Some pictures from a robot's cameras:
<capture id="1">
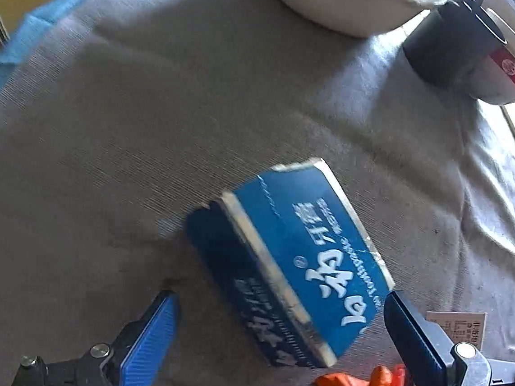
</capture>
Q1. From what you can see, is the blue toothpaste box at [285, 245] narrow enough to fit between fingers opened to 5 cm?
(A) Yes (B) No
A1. (B)

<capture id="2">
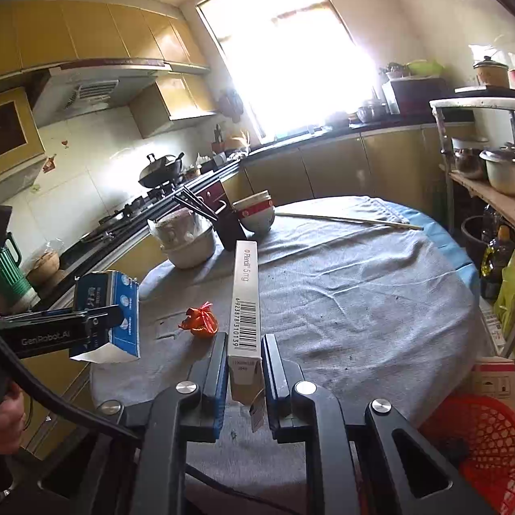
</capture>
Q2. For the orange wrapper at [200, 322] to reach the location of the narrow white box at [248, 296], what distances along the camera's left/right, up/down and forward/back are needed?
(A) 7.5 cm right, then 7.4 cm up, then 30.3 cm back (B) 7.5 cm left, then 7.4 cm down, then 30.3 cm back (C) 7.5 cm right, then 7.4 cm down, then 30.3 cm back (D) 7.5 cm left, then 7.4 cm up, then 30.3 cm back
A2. (A)

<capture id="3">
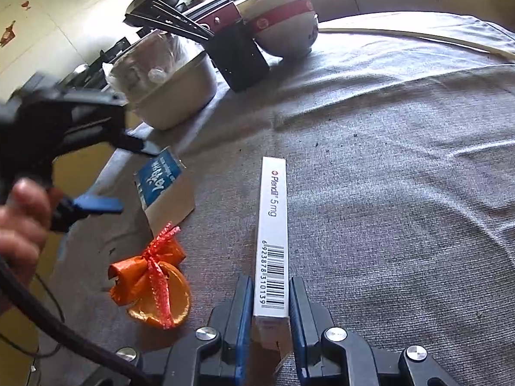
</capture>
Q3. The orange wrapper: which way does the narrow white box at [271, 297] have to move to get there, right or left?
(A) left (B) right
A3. (A)

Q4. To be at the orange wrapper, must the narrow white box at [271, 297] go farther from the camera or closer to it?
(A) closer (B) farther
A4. (B)

